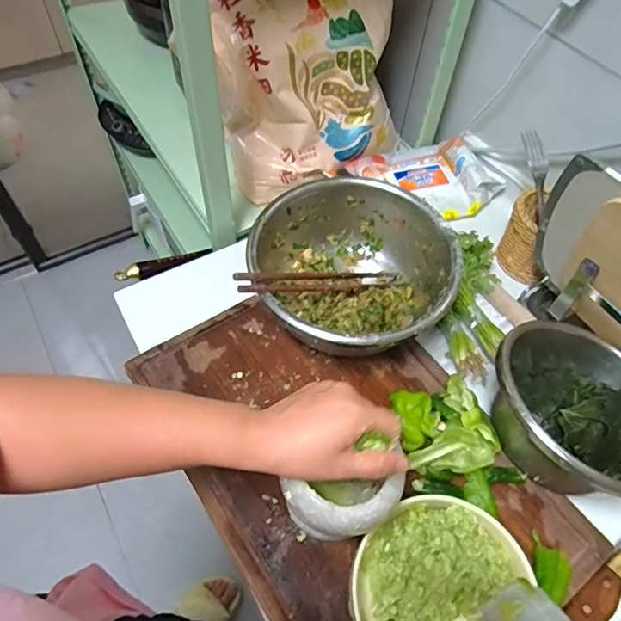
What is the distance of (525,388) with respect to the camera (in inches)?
20.63

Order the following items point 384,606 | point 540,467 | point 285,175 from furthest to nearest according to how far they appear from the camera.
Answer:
point 285,175, point 540,467, point 384,606

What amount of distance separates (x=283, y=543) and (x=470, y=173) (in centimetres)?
58.5

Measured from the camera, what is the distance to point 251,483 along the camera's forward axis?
19.32 inches

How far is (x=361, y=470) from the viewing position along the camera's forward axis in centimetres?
34.8

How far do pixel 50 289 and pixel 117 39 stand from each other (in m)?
1.039

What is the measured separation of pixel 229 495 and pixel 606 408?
0.378 metres

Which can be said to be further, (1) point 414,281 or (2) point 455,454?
(1) point 414,281

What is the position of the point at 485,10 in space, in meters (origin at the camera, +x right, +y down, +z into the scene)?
(0.251, -0.429, 0.700)

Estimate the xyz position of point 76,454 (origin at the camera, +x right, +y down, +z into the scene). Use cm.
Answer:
(-15.5, 9.5, 32.4)

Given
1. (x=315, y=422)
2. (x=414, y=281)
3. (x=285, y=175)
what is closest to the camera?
(x=315, y=422)

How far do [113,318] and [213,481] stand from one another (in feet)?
5.071

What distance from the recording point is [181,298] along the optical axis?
716mm

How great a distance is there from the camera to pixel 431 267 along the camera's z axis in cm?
60.9

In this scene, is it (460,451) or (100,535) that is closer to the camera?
(460,451)

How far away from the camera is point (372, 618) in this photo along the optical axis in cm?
42.1

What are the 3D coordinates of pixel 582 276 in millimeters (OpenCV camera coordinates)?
(295, -37, 530)

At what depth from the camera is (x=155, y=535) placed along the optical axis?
1358 mm

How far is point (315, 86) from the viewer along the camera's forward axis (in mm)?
701

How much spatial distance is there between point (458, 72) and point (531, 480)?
2.009 feet

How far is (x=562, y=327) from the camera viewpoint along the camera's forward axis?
0.548m

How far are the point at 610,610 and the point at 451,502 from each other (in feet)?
0.556

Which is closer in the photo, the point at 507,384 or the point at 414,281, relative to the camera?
the point at 507,384
